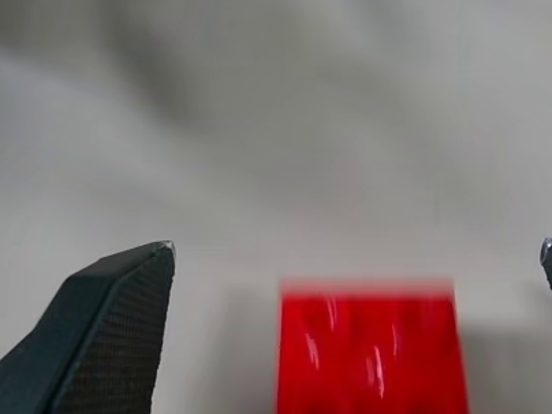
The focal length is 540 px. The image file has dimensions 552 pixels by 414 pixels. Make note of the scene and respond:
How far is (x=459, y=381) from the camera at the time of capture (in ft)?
0.295

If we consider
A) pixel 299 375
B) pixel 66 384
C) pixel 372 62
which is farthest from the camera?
pixel 372 62

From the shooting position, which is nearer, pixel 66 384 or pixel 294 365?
pixel 66 384

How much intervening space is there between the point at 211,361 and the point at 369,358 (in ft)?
0.105

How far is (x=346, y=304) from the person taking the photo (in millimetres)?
100

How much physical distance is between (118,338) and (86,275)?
0.010 meters

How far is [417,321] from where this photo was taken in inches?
3.80

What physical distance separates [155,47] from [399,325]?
0.432 ft

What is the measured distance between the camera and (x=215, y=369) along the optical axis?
106 millimetres

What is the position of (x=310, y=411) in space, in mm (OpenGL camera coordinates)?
(6, -34, -90)

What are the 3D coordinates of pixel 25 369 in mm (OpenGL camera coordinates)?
(-28, -18, -62)

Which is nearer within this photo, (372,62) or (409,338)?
(409,338)

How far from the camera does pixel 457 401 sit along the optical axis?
0.088 m

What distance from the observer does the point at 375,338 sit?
9.6cm

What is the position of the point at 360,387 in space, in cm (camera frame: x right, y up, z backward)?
(1.4, -3.1, -9.1)

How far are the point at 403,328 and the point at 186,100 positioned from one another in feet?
0.344

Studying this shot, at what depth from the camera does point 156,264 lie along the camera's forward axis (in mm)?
93

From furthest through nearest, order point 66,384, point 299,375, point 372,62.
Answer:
point 372,62 → point 299,375 → point 66,384

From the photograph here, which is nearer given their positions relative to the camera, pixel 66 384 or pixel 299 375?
pixel 66 384

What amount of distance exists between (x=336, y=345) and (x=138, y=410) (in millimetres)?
35

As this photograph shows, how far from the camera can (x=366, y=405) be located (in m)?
0.090

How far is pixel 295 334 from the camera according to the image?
98 millimetres

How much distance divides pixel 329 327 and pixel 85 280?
44 millimetres
